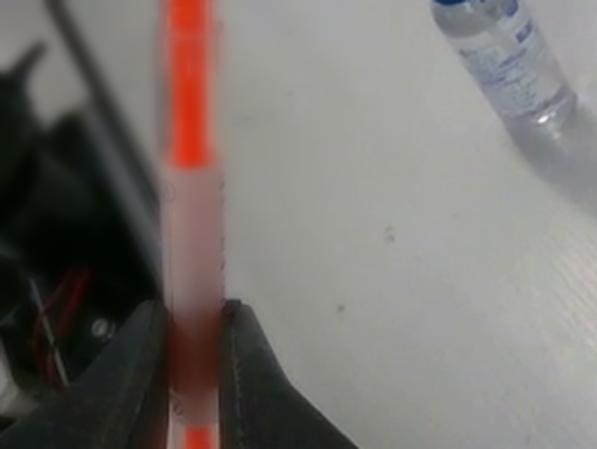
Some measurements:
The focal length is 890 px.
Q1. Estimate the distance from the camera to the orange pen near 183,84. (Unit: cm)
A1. about 12.4cm

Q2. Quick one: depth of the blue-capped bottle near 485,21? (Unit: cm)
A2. about 32.8cm

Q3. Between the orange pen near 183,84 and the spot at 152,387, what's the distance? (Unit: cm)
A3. about 4.4cm

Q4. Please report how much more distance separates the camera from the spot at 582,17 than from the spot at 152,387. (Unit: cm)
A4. about 30.2cm

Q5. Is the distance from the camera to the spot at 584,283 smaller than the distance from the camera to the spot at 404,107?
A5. yep

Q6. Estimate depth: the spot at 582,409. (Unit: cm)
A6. about 32.7cm

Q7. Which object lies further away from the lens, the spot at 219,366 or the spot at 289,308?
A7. the spot at 289,308

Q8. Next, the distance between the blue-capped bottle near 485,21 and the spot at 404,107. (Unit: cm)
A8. about 11.1cm

